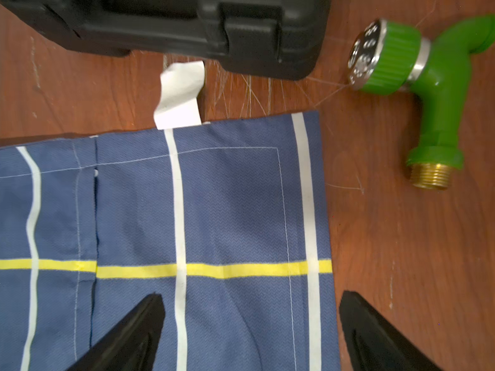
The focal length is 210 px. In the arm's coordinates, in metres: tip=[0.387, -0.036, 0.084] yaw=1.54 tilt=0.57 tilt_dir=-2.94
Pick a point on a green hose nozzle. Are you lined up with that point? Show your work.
Green hose nozzle: pixel (418, 72)
Going straight down, the gripper lands at: (270, 265)
Error right in the image ≈ 0.098 m
Error up in the image ≈ 0.123 m
Image right, in the arm's axes = (cos(yaw), sin(yaw)) = (cos(1.54), sin(1.54)) = (0.031, 1.000)
Image up, in the arm's axes = (-sin(yaw), cos(yaw)) = (-1.000, 0.031)
Move = error right * image right + error up * image up = 0.098 * (0.031, 1.000) + 0.123 * (-1.000, 0.031) = (-0.120, 0.102) m
Target = tip + move = (0.387, -0.036) + (-0.120, 0.102) = (0.267, 0.066) m
Distance to move = sqrt((-0.120)^2 + 0.102^2) = 0.157 m
Lined up (within 0.02 m)? 0.157 >= 0.02, so no
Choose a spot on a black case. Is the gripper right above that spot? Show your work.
Black case: pixel (173, 22)
Going straight down, the gripper lands at: (270, 265)
Error right in the image ≈ -0.064 m
Error up in the image ≈ 0.160 m
Image right, in the arm's axes = (cos(yaw), sin(yaw)) = (cos(1.54), sin(1.54)) = (0.031, 1.000)
Image up, in the arm's axes = (-sin(yaw), cos(yaw)) = (-1.000, 0.031)
Move = error right * image right + error up * image up = -0.064 * (0.031, 1.000) + 0.160 * (-1.000, 0.031) = (-0.162, -0.059) m
Target = tip + move = (0.387, -0.036) + (-0.162, -0.059) = (0.225, -0.095) m
Distance to move = sqrt((-0.162)^2 + (-0.059)^2) = 0.172 m
Lined up (within 0.02 m)? 0.172 >= 0.02, so no
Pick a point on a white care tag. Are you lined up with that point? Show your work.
White care tag: pixel (179, 94)
Going straight down, the gripper lands at: (270, 265)
Error right in the image ≈ -0.079 m
Error up in the image ≈ 0.133 m
Image right, in the arm's axes = (cos(yaw), sin(yaw)) = (cos(1.54), sin(1.54)) = (0.031, 1.000)
Image up, in the arm's axes = (-sin(yaw), cos(yaw)) = (-1.000, 0.031)
Move = error right * image right + error up * image up = -0.079 * (0.031, 1.000) + 0.133 * (-1.000, 0.031) = (-0.135, -0.075) m
Target = tip + move = (0.387, -0.036) + (-0.135, -0.075) = (0.252, -0.111) m
Distance to move = sqrt((-0.135)^2 + (-0.075)^2) = 0.154 m
Lined up (within 0.02 m)? 0.154 >= 0.02, so no
